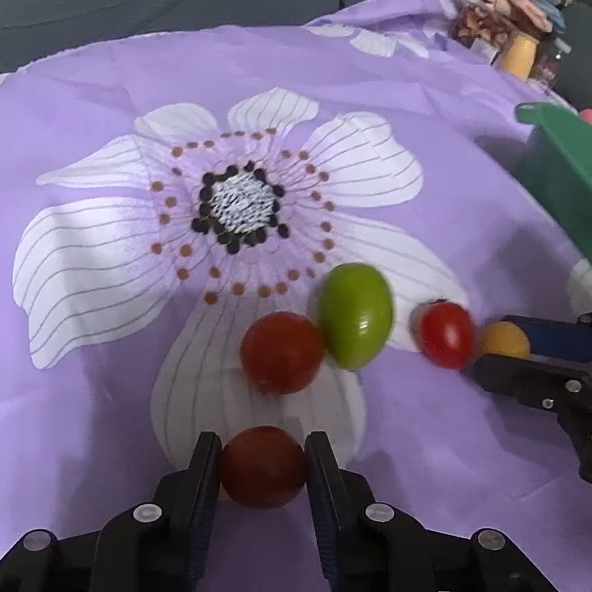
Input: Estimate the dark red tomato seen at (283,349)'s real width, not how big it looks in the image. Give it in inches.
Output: 1.2 inches
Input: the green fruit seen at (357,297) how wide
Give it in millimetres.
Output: 29 millimetres
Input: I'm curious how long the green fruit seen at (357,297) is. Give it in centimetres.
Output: 4.3 centimetres
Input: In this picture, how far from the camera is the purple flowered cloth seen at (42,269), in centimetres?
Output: 13.3 centimetres
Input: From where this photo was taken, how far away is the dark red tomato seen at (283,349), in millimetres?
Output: 134 millimetres
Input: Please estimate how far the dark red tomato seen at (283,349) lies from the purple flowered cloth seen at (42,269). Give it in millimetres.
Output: 103 millimetres
